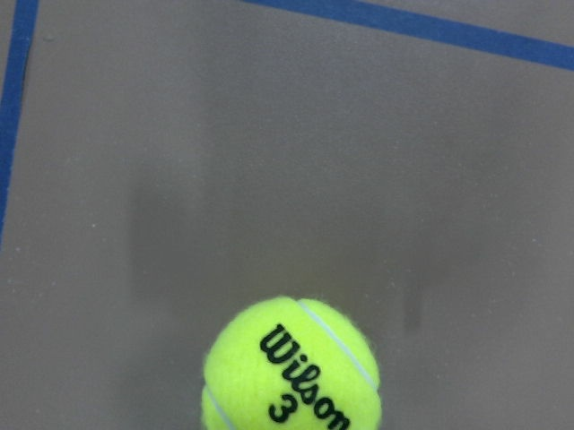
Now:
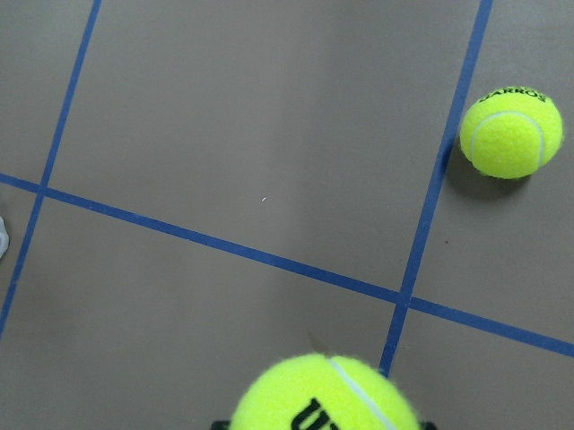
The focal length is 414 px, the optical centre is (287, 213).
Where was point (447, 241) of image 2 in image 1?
out of view
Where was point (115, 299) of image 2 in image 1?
out of view
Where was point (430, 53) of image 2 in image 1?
out of view
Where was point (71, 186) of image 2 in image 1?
out of view
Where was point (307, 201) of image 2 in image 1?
out of view
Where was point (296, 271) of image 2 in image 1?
out of view
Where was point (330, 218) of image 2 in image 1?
out of view
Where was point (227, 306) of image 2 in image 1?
out of view
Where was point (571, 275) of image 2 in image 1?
out of view
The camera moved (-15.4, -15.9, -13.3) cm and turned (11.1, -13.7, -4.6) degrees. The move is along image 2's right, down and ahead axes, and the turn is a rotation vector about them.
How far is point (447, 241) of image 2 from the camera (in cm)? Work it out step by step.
In image 1: out of view, so can't triangulate
Estimated depth ≈ 35.1 cm
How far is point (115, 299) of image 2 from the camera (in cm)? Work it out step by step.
In image 1: out of view, so can't triangulate
Estimated depth ≈ 42.0 cm
